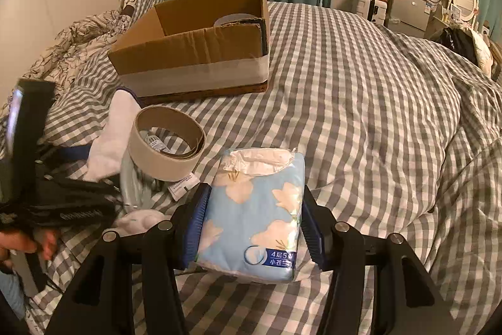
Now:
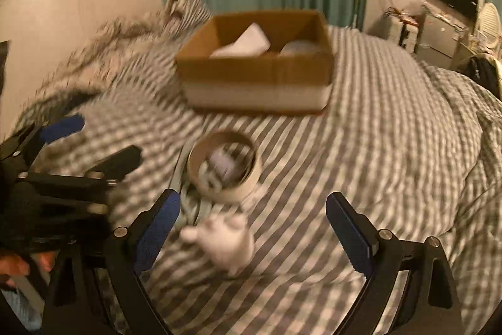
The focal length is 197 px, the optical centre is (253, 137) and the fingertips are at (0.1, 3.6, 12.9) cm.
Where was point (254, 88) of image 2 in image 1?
[188, 69]
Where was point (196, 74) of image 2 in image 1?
[130, 64]
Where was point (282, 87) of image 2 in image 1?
[215, 63]
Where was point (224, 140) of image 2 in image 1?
[156, 123]
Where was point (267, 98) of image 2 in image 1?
[203, 78]
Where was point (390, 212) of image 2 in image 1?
[348, 193]
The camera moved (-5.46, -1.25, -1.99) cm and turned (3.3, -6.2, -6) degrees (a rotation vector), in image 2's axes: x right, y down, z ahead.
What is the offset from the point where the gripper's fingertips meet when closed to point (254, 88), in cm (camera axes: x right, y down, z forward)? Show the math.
Match in image 1: (188, 69)
Lens distortion: too large to triangulate
Depth by eye ≈ 26.1 cm
Right of the camera = (x - centre x) * depth / focal length = (254 - 253) * 26.1 / 197 = 0.1 cm
Down from the camera = (y - centre y) * depth / focal length = (88 - 137) * 26.1 / 197 = -6.5 cm
From the fingertips = (right, down, depth) - fingertips = (0.1, -6.5, 26.1) - (0.1, 3.6, 12.9) = (0.0, -10.1, 13.2) cm
If I closed now, would that point be between the fingertips? no
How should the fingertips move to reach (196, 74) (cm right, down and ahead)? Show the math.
Match in image 1: (130, 64)
Lens distortion: too large to triangulate
Depth by eye ≈ 25.6 cm
Right of the camera ≈ -7.9 cm
Down from the camera ≈ -8.7 cm
From the fingertips = (right, down, depth) - fingertips = (-7.9, -8.7, 25.6) - (0.1, 3.6, 12.9) = (-8.0, -12.3, 12.7) cm
If I closed now, would that point be between the fingertips? no
